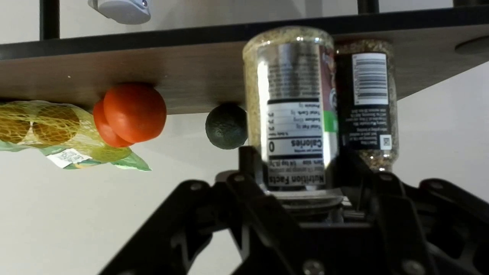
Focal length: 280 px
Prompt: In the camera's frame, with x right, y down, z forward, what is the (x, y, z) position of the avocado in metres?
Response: (-0.027, -0.008, 0.383)

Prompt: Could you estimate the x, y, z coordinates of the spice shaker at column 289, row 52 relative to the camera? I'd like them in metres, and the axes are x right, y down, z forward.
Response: (0.022, -0.045, 0.146)

